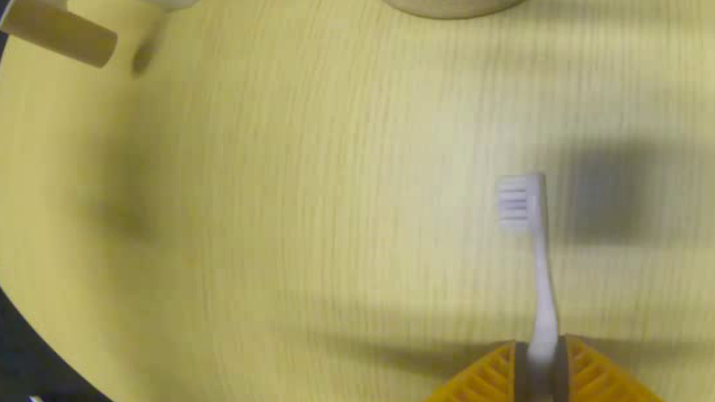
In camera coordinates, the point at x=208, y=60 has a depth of 23.2 cm.
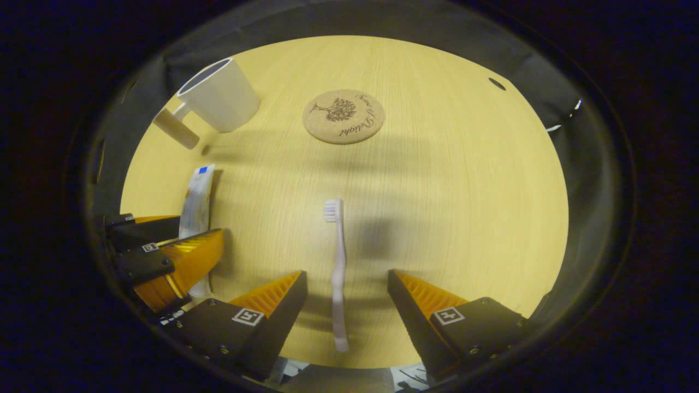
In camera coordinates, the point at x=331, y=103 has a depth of 20.3 cm.
